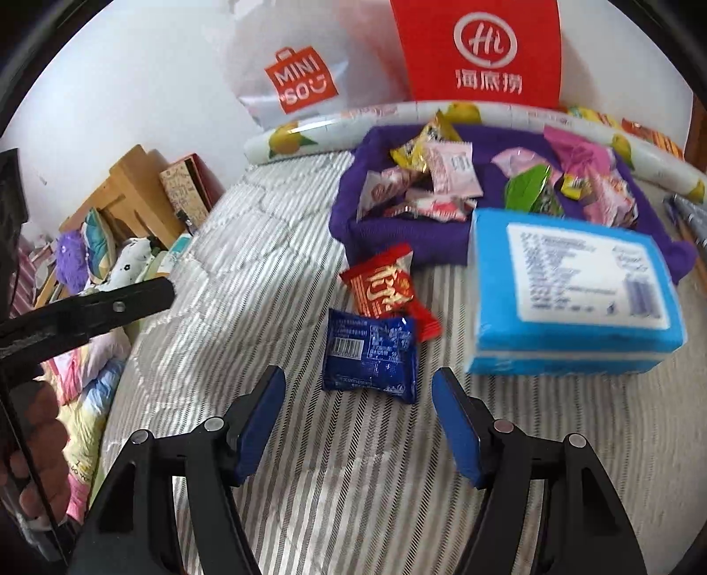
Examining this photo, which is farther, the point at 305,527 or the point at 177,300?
the point at 177,300

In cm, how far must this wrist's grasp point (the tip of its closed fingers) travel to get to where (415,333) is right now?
5.0

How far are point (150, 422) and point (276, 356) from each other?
6.02 inches

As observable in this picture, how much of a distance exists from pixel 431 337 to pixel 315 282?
0.354 feet

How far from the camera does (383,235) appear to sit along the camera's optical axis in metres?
0.190

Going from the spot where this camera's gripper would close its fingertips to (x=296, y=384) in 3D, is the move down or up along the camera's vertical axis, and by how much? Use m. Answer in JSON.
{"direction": "down", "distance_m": 0.021}

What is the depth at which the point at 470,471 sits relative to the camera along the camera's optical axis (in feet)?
0.192

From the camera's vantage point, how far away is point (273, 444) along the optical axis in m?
0.156

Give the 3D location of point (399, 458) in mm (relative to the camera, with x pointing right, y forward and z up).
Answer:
(23, 137, -91)

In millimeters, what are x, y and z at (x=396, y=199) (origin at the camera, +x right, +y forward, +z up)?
(31, 218, 86)

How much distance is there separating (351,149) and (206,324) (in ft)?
0.992

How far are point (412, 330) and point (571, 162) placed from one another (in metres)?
0.271

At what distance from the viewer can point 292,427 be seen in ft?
0.527

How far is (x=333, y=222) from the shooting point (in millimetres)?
202

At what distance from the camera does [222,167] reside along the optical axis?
590 millimetres

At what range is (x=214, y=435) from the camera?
6.5cm

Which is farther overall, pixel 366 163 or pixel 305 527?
pixel 366 163

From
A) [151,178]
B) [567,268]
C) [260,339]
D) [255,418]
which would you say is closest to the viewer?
[255,418]

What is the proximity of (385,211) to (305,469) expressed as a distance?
196mm

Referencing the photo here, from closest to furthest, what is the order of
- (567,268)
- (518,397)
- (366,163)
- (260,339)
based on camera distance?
1. (567,268)
2. (518,397)
3. (260,339)
4. (366,163)

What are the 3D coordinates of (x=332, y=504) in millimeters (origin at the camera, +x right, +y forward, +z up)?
(-16, 128, -121)

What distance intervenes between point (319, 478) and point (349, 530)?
0.126 feet

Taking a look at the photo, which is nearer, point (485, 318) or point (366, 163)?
point (485, 318)

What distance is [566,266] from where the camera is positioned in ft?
0.376

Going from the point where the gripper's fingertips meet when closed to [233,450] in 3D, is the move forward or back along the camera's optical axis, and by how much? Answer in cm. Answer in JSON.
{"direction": "back", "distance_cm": 6.7}

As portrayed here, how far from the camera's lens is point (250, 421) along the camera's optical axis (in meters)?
0.074

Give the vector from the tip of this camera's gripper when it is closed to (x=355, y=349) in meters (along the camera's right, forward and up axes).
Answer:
(-0.003, 0.033, 0.007)
